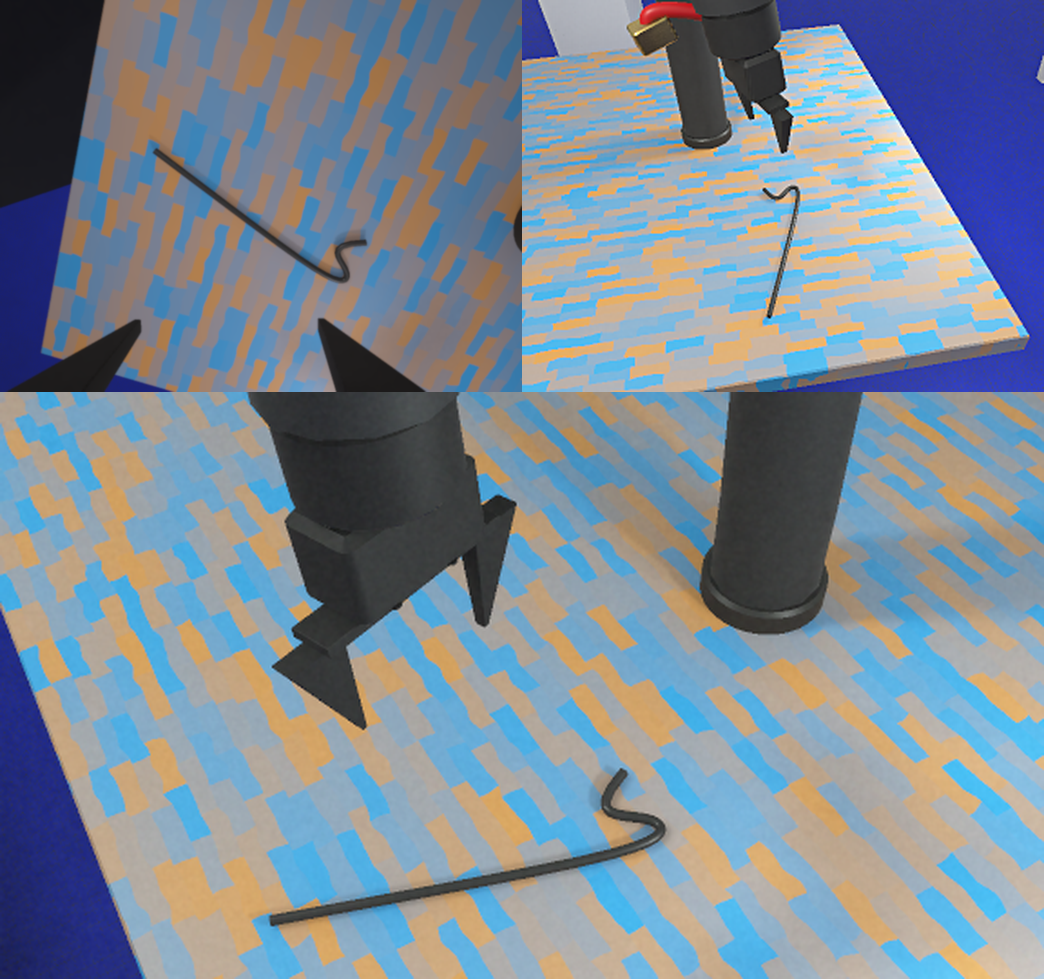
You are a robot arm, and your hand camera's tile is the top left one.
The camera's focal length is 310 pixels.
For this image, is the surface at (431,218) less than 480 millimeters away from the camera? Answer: Yes.
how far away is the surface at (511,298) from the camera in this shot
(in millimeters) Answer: It's about 337 millimeters away.
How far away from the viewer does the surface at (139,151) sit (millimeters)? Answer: Depth: 307 millimeters.
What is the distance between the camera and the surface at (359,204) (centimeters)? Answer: 31.5 centimeters.
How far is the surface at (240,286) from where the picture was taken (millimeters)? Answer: 342 millimeters from the camera.
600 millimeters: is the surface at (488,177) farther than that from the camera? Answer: No.
